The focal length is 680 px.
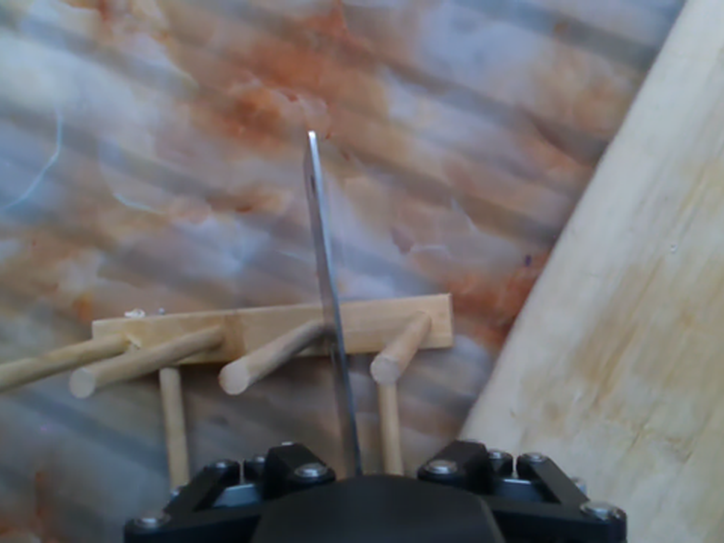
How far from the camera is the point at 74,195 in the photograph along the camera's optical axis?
0.316m

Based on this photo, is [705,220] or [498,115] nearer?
[705,220]

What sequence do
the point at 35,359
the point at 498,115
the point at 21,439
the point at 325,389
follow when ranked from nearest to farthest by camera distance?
the point at 35,359, the point at 498,115, the point at 325,389, the point at 21,439

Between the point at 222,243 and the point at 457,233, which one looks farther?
the point at 222,243

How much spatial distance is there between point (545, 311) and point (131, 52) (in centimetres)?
21.2

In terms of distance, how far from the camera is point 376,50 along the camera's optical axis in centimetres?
28.7

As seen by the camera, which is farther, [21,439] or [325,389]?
[21,439]

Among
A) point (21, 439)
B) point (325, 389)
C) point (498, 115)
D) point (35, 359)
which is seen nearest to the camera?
point (35, 359)

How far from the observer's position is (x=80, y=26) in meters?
0.311

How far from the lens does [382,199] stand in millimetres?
290

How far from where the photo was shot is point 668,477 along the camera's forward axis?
25.6cm

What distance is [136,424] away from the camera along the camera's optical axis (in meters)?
0.317

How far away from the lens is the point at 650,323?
25.4cm

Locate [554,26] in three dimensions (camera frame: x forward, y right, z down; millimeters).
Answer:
(272, 78, -99)

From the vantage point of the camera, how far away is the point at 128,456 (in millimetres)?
319

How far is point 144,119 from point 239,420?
0.140 metres

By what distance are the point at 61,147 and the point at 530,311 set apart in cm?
22.1

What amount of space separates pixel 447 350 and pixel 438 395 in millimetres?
20

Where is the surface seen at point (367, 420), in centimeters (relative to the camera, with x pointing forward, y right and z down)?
(29.5, 0.2, 6.4)

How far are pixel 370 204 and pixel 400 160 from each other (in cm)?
2.2

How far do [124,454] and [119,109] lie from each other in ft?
0.514

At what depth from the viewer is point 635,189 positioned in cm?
25.3

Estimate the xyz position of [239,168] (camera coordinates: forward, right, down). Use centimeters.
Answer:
(30.1, -5.4, -4.5)
